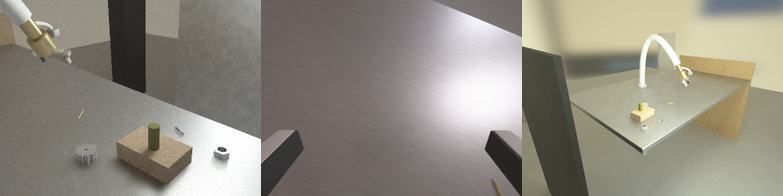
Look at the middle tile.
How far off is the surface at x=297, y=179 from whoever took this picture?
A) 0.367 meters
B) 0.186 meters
B)
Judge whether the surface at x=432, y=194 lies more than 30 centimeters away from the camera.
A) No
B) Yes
A)
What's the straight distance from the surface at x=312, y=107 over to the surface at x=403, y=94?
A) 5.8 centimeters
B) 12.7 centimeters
B)
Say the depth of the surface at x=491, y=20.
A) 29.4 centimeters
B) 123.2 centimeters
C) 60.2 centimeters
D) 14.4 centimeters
B)
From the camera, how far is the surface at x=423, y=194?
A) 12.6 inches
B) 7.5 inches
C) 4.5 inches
B)
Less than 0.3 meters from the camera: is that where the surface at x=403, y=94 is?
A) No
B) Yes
B)
